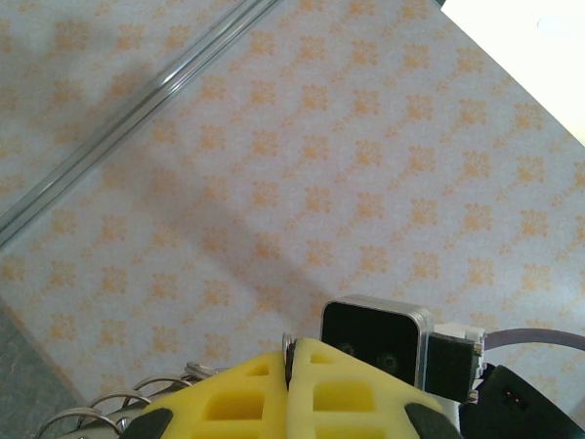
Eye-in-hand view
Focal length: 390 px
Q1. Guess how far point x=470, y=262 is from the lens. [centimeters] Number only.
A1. 67.6

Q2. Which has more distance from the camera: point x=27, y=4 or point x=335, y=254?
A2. point x=335, y=254

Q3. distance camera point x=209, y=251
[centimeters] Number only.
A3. 68.7

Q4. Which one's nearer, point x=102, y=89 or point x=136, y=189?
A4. point x=102, y=89

